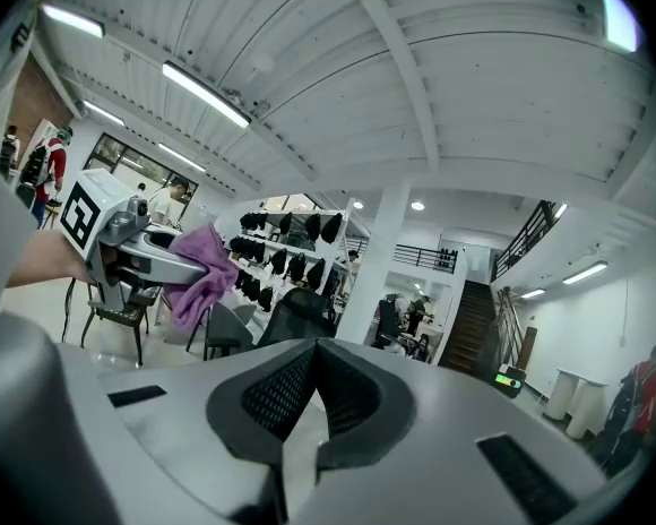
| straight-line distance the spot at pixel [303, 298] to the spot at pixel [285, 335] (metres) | 0.3 |
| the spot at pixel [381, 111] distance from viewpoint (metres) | 1.3 |
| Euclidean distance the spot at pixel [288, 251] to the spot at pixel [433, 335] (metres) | 3.0 |
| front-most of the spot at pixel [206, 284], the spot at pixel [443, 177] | spot at pixel [206, 284] |
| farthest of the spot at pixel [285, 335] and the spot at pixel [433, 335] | spot at pixel [433, 335] |
